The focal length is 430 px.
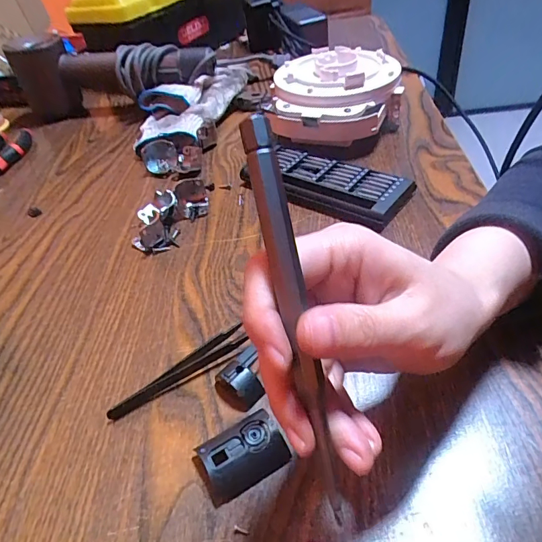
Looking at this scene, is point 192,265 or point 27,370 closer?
point 27,370

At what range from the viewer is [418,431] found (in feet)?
0.750

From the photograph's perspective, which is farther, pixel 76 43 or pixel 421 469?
pixel 76 43

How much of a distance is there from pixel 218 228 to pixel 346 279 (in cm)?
24.2

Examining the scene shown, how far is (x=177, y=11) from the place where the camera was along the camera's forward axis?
54.9cm

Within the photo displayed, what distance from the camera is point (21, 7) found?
83.4cm

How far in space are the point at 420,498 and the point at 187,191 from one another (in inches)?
12.36

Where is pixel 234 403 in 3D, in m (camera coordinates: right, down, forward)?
(-0.022, 0.080, 0.258)

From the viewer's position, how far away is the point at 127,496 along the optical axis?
0.739 ft

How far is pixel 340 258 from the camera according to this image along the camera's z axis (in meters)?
0.159

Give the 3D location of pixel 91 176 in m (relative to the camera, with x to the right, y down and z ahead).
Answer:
(-0.202, -0.107, 0.482)

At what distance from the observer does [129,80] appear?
59.3 cm

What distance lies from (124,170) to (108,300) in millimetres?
203

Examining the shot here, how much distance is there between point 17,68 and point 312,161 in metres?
0.485

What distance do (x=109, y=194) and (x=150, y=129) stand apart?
4.82 inches

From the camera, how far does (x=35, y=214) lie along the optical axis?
443mm

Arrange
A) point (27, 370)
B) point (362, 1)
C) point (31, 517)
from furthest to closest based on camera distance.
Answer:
point (362, 1)
point (27, 370)
point (31, 517)

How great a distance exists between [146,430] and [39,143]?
0.472 meters

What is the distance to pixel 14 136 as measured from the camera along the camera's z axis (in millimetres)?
563

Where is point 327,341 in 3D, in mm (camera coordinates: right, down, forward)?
(18, 22, 135)

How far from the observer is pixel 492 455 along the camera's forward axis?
0.219m

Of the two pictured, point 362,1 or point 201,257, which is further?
point 362,1

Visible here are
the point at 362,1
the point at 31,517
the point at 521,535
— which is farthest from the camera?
the point at 362,1
